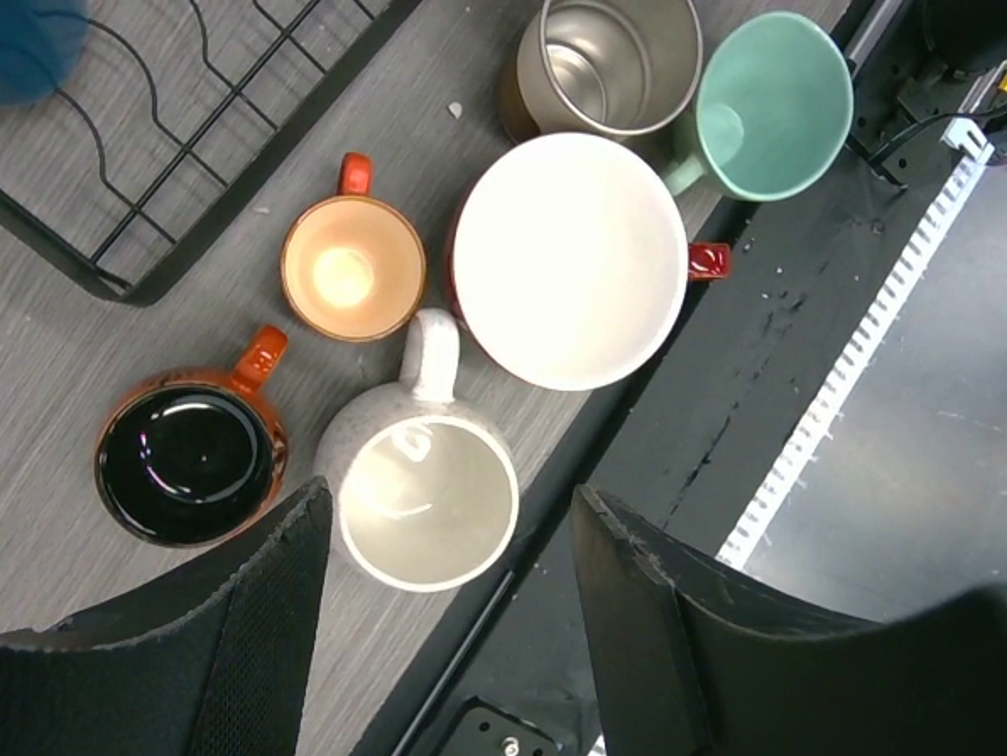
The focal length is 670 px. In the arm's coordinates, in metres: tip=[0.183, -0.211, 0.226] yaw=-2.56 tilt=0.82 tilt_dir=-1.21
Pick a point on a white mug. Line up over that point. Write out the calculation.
White mug: pixel (419, 472)
Spot straight below the gripper: (388, 429)
Offset right in the picture: about 0.027 m
Offset up in the picture: about -0.032 m
Picture right, in the arm's axes = (cos(yaw), sin(yaw)) = (cos(-2.56), sin(-2.56)) = (-0.836, -0.549)
Picture up, in the arm's axes = (-sin(yaw), cos(yaw)) = (0.549, -0.836)
Move = offset right * picture right + offset up * picture up = 0.027 * (-0.836, -0.549) + (-0.032) * (0.549, -0.836) = (-0.040, 0.012) m
New position = tip + move = (0.183, -0.211) + (-0.040, 0.012) = (0.143, -0.199) m
Length of the move = sqrt((-0.040)^2 + 0.012^2) = 0.042 m
Lined up already (within 0.02 m)? 0.042 >= 0.02, so no
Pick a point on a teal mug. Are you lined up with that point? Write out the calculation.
Teal mug: pixel (767, 122)
Spot straight below the gripper: (388, 429)
Offset right in the picture: about 0.225 m
Offset up in the picture: about 0.164 m
Picture right, in the arm's axes = (cos(yaw), sin(yaw)) = (cos(-2.56), sin(-2.56)) = (-0.836, -0.549)
Picture up, in the arm's axes = (-sin(yaw), cos(yaw)) = (0.549, -0.836)
Move = offset right * picture right + offset up * picture up = 0.225 * (-0.836, -0.549) + 0.164 * (0.549, -0.836) = (-0.098, -0.261) m
New position = tip + move = (0.183, -0.211) + (-0.098, -0.261) = (0.085, -0.472) m
Length of the move = sqrt((-0.098)^2 + (-0.261)^2) = 0.279 m
Lined up (within 0.02 m)? 0.279 >= 0.02, so no
